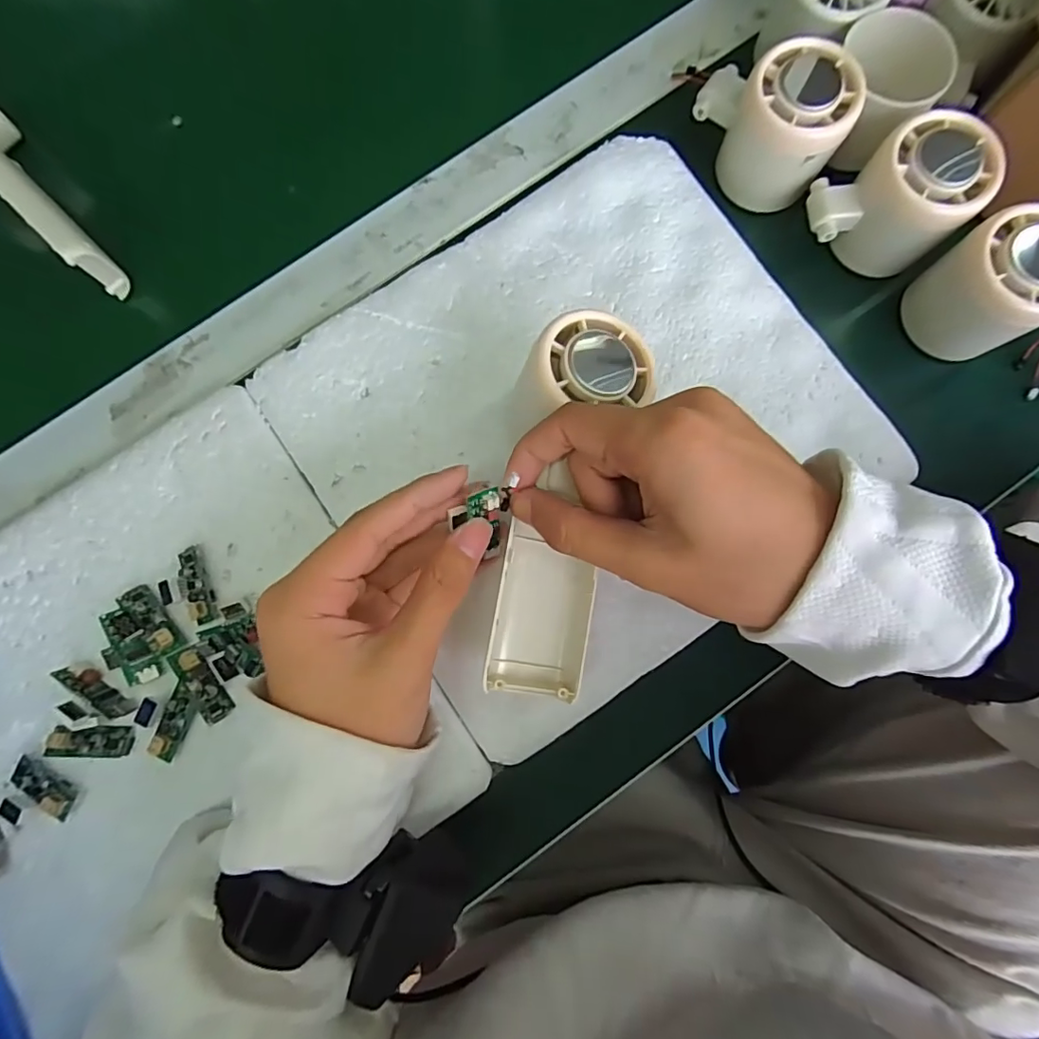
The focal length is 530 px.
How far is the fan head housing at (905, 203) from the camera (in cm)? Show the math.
Opposite edges: (820, 242), (992, 129)
True size ~ 10.5 cm
Size in the image = sqrt((992 - 820)**2 + (242 - 129)**2) = 206 px
Distance = focal length * true size / size in the image = 530 * 10.5 / 206 = 27.0 cm
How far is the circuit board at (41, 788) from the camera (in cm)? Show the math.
Opposite edges: (16, 765), (74, 807)
True size ~ 3.4 cm
Size in the image = sqrt((74 - 16)**2 + (807 - 765)**2) = 72 px
Distance = focal length * true size / size in the image = 530 * 3.4 / 72 = 25.0 cm
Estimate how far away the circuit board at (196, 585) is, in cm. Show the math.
Opposite edges: (184, 549), (207, 625)
True size ~ 4.0 cm
Size in the image = sqrt((207 - 184)**2 + (625 - 549)**2) = 79 px
Distance = focal length * true size / size in the image = 530 * 4.0 / 79 = 26.8 cm
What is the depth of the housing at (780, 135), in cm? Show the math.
Opposite edges: (715, 162), (866, 94)
True size ~ 8.7 cm
Size in the image = sqrt((866 - 715)**2 + (162 - 94)**2) = 166 px
Distance = focal length * true size / size in the image = 530 * 8.7 / 166 = 27.8 cm
